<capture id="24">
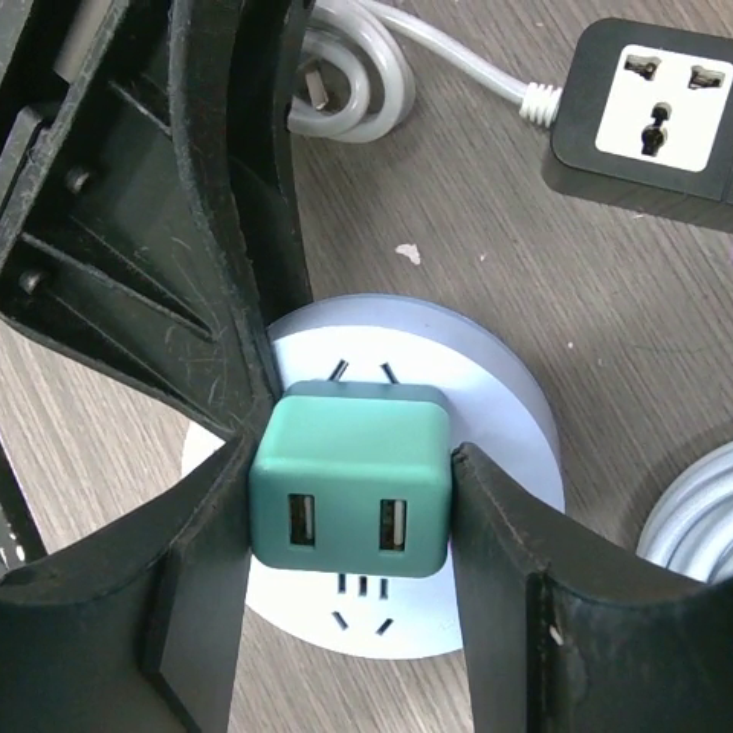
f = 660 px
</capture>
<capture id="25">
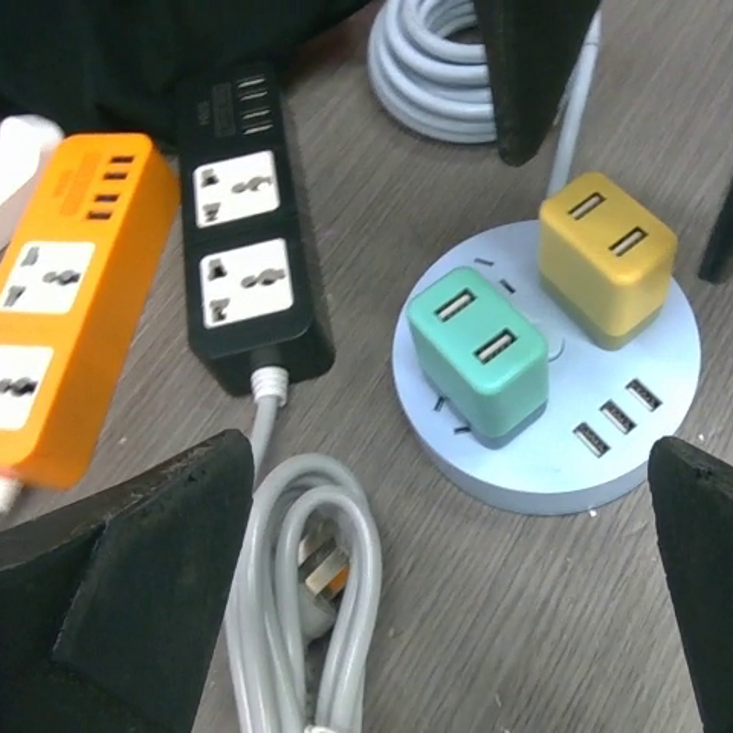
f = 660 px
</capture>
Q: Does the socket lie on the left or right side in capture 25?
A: left
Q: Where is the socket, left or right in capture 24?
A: right
